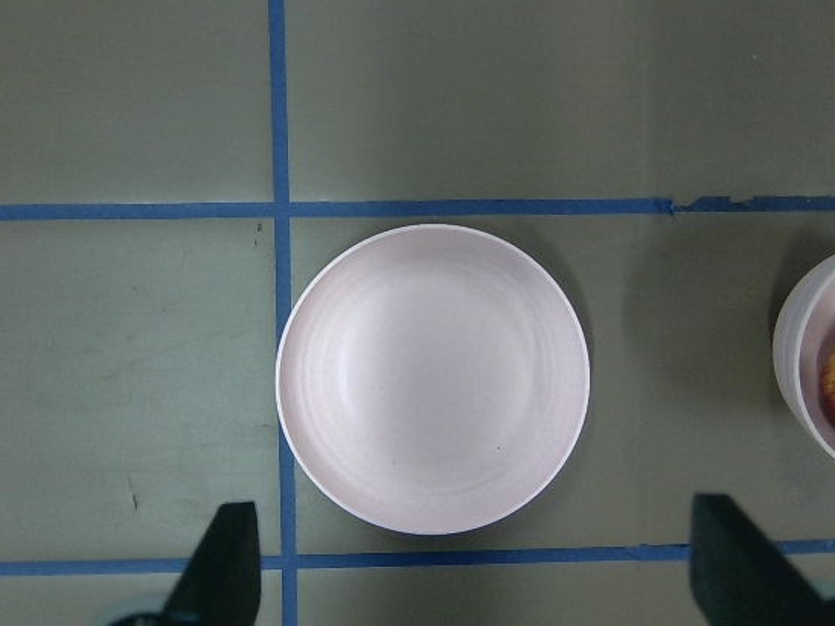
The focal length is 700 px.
the plate span across: 7.9 inches
lens-to-plate distance: 18.6 inches
